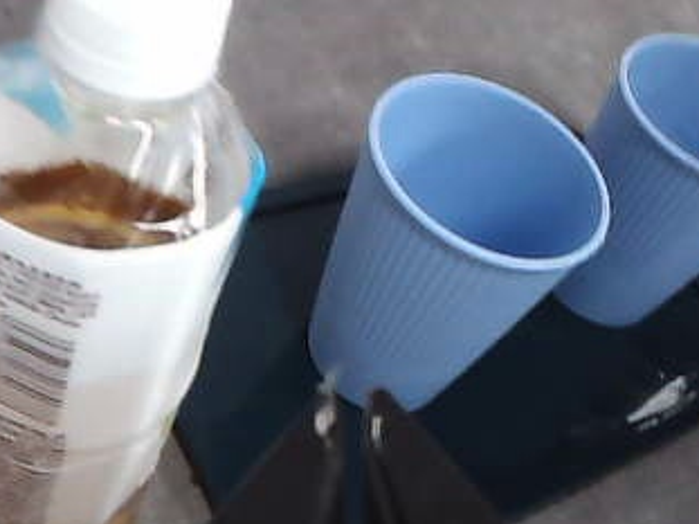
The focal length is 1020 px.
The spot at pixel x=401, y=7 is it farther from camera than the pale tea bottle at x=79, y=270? Yep
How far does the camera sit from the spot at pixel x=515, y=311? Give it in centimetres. About 32.8 centimetres
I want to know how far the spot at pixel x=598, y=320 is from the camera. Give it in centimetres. About 44.6 centimetres
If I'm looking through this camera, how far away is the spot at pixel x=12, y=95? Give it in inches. About 7.1 inches
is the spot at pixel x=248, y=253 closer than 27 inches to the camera Yep
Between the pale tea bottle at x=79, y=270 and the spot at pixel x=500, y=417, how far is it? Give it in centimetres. About 24.9 centimetres
